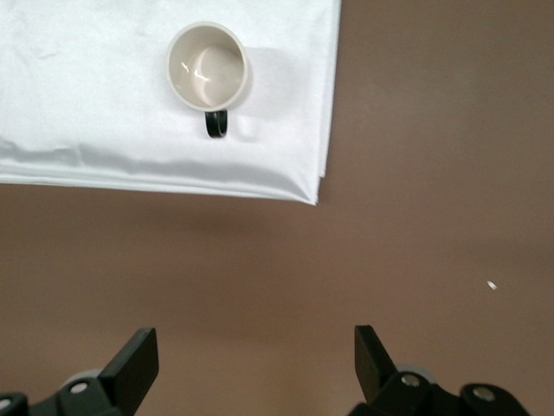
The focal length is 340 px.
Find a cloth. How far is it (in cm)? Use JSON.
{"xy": [93, 116], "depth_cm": 47.2}
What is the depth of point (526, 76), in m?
0.44
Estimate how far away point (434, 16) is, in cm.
42.9
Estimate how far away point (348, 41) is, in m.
0.44
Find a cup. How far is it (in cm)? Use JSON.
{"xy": [206, 56], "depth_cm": 45.5}
